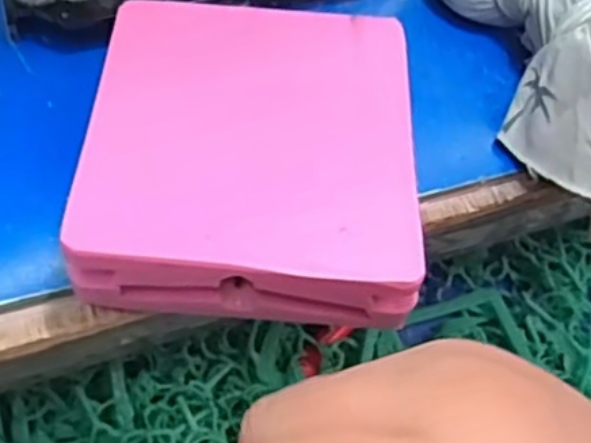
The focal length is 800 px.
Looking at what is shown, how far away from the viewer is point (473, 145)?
28.7 centimetres

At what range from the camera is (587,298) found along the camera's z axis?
1.339ft

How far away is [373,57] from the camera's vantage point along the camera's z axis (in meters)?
0.274

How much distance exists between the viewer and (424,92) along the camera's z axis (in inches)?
11.73

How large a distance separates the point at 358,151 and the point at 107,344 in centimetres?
10.7

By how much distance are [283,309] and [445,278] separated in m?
0.186

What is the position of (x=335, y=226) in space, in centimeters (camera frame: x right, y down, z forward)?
(1.1, 0.1, 23.3)

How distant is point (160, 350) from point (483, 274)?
16.4cm

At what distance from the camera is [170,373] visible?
1.193 feet

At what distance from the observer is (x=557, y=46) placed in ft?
0.876

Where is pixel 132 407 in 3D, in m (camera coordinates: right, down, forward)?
(-0.070, 0.079, 0.347)

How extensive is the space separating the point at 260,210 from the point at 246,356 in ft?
0.472

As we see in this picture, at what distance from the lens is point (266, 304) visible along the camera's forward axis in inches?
9.32

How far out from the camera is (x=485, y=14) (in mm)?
304

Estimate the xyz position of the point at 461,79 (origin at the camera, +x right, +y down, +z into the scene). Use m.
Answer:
(0.062, -0.054, 0.302)

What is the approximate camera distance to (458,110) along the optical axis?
0.295 m
